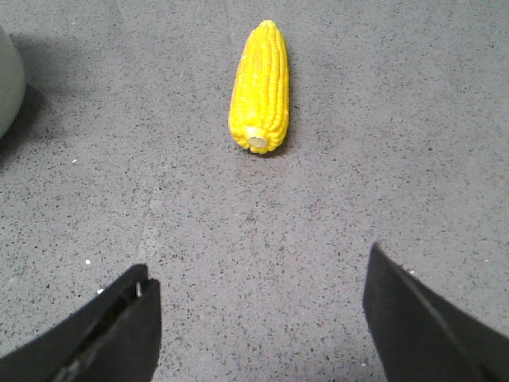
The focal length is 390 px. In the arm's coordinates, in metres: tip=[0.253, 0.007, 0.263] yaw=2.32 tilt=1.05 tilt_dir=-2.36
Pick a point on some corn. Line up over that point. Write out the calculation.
Corn: pixel (258, 107)
Going straight down, the gripper lands: below the picture
Gap right in the picture ≈ -0.004 m
Gap up in the picture ≈ 0.206 m
Picture right, in the arm's axes = (cos(yaw), sin(yaw)) = (cos(2.32), sin(2.32)) = (-0.681, 0.732)
Picture up, in the arm's axes = (-sin(yaw), cos(yaw)) = (-0.732, -0.681)
Move = gap right × picture right + gap up × picture up = -0.004 × (-0.681, 0.732) + 0.206 × (-0.732, -0.681) = (-0.148, -0.143) m
New position = tip + move = (0.253, 0.007) + (-0.148, -0.143) = (0.105, -0.136) m
Length of the move = √((-0.148)² + (-0.143)²) = 0.206 m
Lined up already (within 0.02 m)? 0.206 ≥ 0.02, so no
